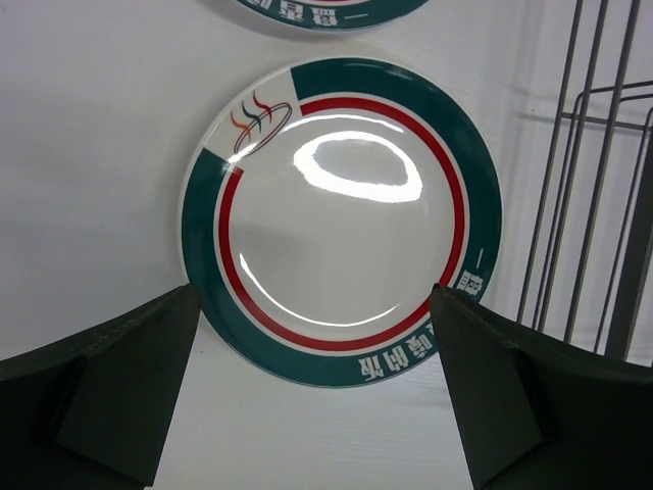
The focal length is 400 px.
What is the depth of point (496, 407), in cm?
9.4
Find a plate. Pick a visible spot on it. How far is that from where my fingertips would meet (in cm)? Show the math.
Where the fingertips would meet: pixel (312, 295), depth ≈ 14.9 cm
Plate: pixel (341, 188), depth ≈ 24.6 cm
Ahead = object depth − fingertip depth = 24.6 − 14.9 = 9.7 cm
Right of the fingertips ≈ 1.3 cm
Down from the fingertips ≈ -5.4 cm
Distance = √(ahead² + right² + down²) = √(9.7² + 1.3² + (-5.4)²) = 11.2 cm
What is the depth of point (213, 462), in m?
0.262
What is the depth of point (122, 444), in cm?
9.7
